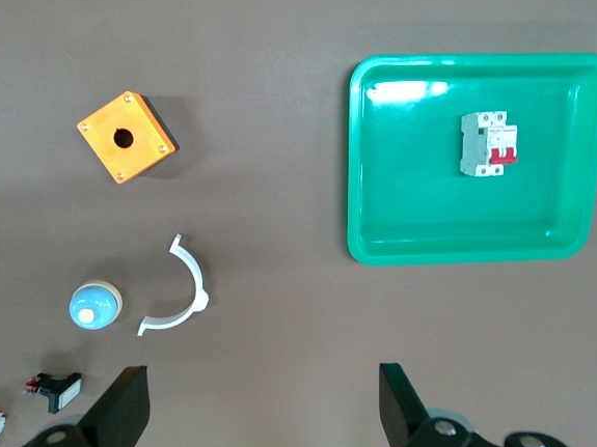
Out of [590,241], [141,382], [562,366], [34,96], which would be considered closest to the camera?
[141,382]

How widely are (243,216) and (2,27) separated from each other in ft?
1.18

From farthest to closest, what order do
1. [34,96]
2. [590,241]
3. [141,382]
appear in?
[590,241], [34,96], [141,382]

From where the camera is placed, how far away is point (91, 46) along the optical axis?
1.550 feet

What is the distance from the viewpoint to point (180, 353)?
0.57m

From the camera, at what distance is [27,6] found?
45.7cm

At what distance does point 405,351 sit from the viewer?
1.978ft

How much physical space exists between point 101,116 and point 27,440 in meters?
0.51

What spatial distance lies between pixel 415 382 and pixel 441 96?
41.9 cm

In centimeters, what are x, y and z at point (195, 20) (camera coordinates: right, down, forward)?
(-12.3, -24.3, 47.5)

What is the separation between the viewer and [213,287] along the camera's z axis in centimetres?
55.6

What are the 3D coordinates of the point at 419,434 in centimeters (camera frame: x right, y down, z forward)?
(3.2, 5.5, 10.5)

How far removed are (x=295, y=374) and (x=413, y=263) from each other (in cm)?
24.2

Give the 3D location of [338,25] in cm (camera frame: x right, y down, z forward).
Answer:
(4.9, -24.1, 49.0)

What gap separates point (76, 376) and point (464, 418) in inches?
23.51

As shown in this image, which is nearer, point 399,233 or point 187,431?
point 399,233

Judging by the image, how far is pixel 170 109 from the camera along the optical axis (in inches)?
19.55

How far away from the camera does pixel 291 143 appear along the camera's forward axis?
51.9cm

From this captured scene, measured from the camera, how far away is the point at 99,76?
1.577 ft

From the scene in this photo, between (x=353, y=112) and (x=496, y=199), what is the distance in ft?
0.79

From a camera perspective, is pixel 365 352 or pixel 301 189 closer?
pixel 301 189

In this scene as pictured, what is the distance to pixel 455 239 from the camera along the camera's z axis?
1.850ft

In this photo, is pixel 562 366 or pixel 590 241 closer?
pixel 590 241
